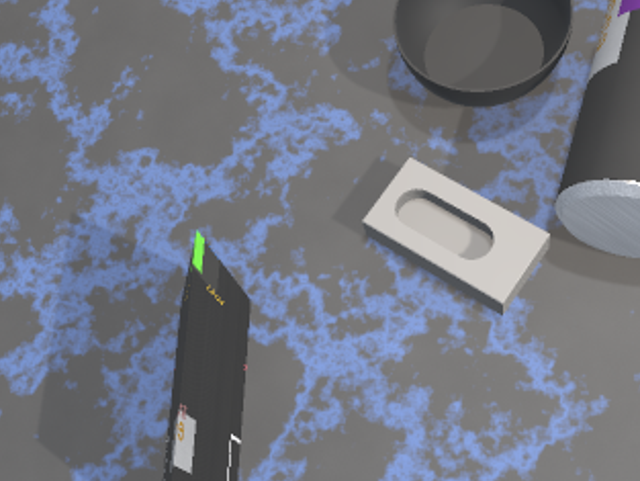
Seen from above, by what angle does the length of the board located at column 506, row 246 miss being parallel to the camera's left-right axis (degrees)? 37
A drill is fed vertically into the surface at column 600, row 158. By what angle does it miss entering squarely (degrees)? 34
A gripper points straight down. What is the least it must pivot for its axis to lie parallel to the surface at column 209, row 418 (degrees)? 0
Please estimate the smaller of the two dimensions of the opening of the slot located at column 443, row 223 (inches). 0.8
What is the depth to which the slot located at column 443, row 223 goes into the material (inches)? 0.4
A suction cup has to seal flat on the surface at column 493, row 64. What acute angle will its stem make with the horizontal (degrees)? 90
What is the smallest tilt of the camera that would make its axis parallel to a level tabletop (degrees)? 63
